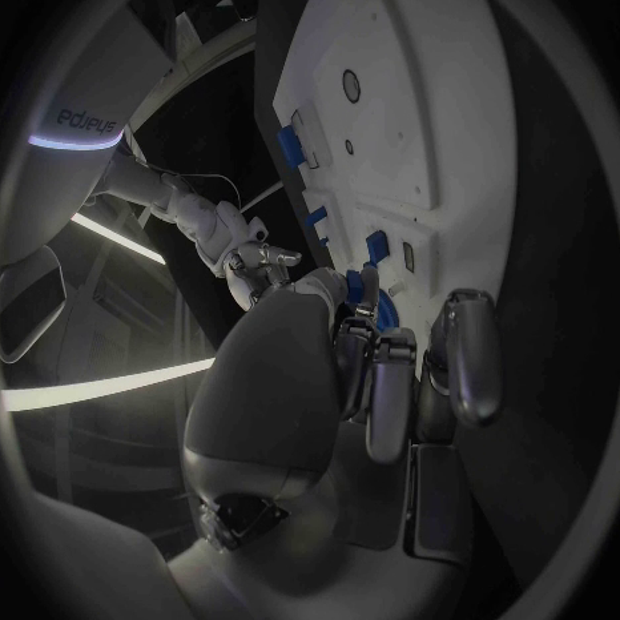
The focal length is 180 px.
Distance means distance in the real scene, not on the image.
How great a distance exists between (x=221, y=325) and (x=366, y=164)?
5.136ft

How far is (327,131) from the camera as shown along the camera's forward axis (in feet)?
0.558

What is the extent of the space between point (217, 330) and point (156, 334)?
1814 millimetres

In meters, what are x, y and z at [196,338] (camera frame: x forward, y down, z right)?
(2.619, 0.370, -1.866)

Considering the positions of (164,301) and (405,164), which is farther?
(164,301)

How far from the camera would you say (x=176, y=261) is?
1296 millimetres

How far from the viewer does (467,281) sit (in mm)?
95

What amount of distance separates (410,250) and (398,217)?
2.6cm

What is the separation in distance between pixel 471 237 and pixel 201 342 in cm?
324.0

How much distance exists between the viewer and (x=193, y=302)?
1.417m

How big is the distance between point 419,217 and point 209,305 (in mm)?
1617

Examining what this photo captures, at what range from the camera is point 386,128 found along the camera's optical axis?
90mm

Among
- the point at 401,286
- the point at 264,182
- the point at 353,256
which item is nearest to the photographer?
the point at 401,286

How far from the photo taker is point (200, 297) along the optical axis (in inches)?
55.67

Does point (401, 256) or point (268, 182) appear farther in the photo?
point (268, 182)

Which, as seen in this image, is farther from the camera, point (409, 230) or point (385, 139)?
point (409, 230)

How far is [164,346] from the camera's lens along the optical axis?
2325 millimetres

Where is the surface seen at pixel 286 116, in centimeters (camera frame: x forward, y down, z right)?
(25.1, -27.6, -4.3)

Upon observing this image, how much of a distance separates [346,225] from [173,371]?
2120 millimetres

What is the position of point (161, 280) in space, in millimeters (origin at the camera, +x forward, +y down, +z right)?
(2542, -424, -2601)

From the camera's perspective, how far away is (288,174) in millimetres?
483

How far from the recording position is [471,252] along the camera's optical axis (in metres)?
0.083

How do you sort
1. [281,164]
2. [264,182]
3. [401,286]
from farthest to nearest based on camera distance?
[264,182] > [281,164] > [401,286]
